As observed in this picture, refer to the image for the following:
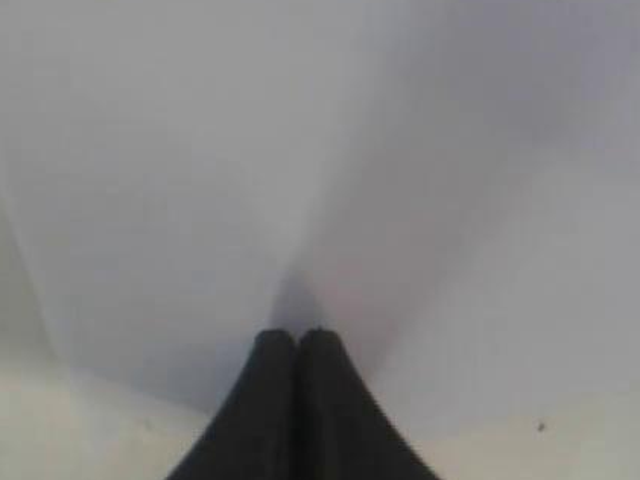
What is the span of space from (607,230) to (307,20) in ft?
0.20

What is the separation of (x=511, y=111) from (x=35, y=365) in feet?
0.28

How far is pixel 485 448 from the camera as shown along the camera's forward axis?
0.13m

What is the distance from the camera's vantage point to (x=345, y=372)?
0.10 m

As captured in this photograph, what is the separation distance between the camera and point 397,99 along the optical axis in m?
0.12

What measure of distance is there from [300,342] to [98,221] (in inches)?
1.46

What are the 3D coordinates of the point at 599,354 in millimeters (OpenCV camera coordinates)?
(47, 19, 132)

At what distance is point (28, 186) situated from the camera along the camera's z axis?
114 mm

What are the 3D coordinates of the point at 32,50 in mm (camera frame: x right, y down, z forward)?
(-43, -28, 110)

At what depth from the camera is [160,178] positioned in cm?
11.6

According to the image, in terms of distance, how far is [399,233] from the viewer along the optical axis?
123mm

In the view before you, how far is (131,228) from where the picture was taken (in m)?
0.12

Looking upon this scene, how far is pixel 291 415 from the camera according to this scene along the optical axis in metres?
0.09

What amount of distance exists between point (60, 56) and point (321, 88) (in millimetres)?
40

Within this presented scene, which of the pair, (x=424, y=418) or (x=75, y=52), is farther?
(x=424, y=418)

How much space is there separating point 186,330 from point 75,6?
5.3 cm

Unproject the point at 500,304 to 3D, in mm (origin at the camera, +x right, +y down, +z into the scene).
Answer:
(30, 11, 128)

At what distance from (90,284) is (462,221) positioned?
6.1 cm

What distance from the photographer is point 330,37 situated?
115mm
